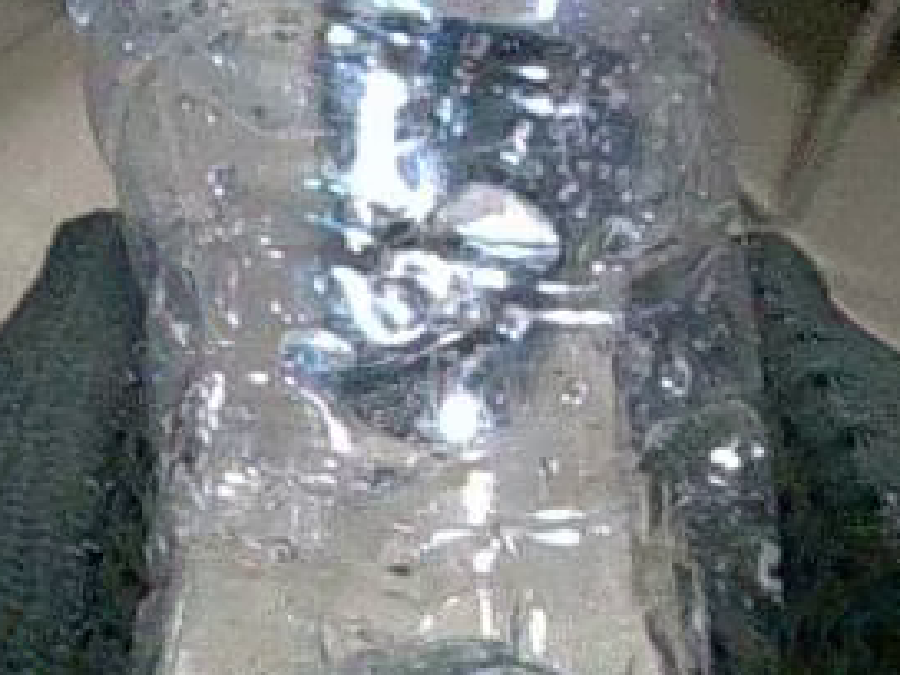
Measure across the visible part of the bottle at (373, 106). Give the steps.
Real size ≈ 4.2 cm
Edges: (95, 129), (715, 79)
Size in pixels = √((715 - 95)² + (129 - 79)²) = 622 px
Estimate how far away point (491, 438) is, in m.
0.08
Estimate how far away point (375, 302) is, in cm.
8.1
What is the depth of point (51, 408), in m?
0.08
